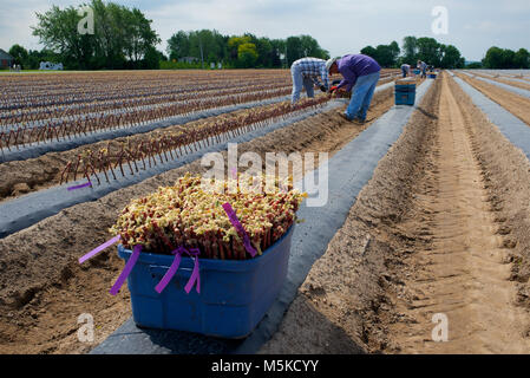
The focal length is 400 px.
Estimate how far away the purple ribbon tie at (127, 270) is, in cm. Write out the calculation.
Endpoints: (140, 245), (112, 294)
True size ≈ 32.8 cm
Size in the image = √((140 − 112)² + (294 − 245)²) = 56 px
Depth = focal length × true size ÷ size in the image = 400 × 32.8 ÷ 56 = 234.3 cm
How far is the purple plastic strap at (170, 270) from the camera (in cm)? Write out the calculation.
Endpoints: (182, 249), (158, 293)
True size ≈ 28.1 cm
Size in the image = √((182 − 158)² + (293 − 249)²) = 50 px
Depth = focal length × true size ÷ size in the image = 400 × 28.1 ÷ 50 = 224.8 cm
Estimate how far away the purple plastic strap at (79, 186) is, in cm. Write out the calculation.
Endpoints: (67, 188), (91, 184)
True size ≈ 32.7 cm
Size in the image = √((91 − 67)² + (188 − 184)²) = 24 px
Depth = focal length × true size ÷ size in the image = 400 × 32.7 ÷ 24 = 545.0 cm
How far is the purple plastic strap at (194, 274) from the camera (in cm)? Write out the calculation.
Endpoints: (192, 249), (189, 293)
True size ≈ 24.6 cm
Size in the image = √((192 − 189)² + (293 − 249)²) = 44 px
Depth = focal length × true size ÷ size in the image = 400 × 24.6 ÷ 44 = 223.6 cm
